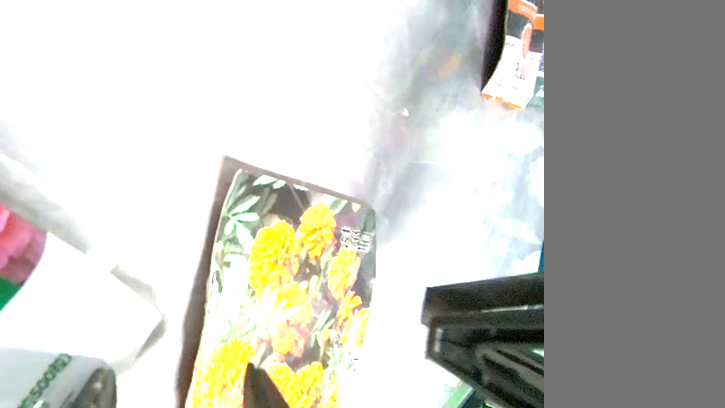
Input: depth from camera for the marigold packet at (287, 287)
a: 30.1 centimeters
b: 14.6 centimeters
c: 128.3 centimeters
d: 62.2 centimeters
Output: b
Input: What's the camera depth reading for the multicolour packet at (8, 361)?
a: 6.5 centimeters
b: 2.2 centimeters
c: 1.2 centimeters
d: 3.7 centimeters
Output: a
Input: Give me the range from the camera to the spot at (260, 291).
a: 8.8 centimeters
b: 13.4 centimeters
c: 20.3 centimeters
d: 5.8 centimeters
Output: b
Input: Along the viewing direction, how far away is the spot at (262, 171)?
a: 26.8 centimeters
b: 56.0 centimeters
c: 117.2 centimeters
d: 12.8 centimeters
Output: d
